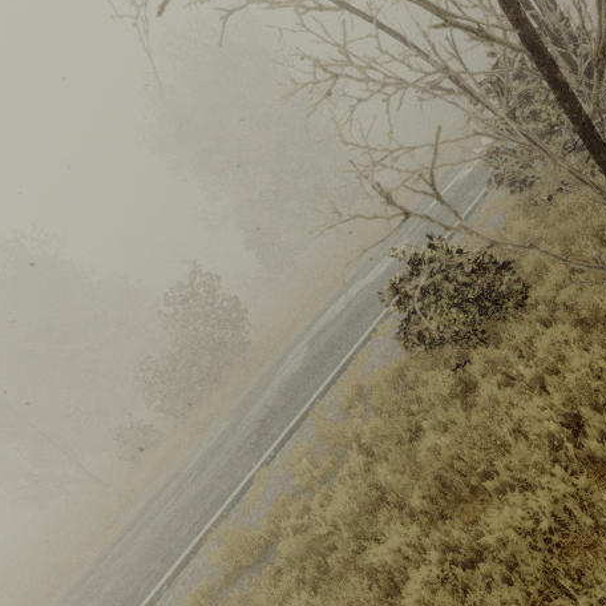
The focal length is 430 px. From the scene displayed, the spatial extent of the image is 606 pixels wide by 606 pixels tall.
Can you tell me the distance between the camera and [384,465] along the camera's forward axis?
20.4 ft

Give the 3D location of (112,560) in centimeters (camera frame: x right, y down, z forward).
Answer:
(-546, 745, 1285)

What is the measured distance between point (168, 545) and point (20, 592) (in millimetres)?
15773

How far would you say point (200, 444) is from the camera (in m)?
16.0

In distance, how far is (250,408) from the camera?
14.1 m

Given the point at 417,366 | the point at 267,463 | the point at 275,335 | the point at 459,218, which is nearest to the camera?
the point at 459,218

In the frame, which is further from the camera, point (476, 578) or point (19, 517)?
point (19, 517)

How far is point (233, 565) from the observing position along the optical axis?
292 inches

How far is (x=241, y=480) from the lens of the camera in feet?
33.5

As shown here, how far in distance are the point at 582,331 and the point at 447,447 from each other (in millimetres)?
2379

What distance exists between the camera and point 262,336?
24903mm

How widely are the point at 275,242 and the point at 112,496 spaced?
18.9 m

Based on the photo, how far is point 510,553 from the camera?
390cm

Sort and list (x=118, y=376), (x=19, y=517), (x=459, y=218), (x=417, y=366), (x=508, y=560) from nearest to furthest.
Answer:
1. (x=508, y=560)
2. (x=459, y=218)
3. (x=417, y=366)
4. (x=118, y=376)
5. (x=19, y=517)

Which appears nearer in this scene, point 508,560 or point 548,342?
point 508,560

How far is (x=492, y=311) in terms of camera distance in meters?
7.04

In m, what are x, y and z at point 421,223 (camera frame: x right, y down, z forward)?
(4.60, -3.02, 15.96)

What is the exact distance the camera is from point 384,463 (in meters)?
6.27

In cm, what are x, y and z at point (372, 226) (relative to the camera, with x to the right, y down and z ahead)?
(413, -443, 2444)

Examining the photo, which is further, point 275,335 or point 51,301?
point 51,301
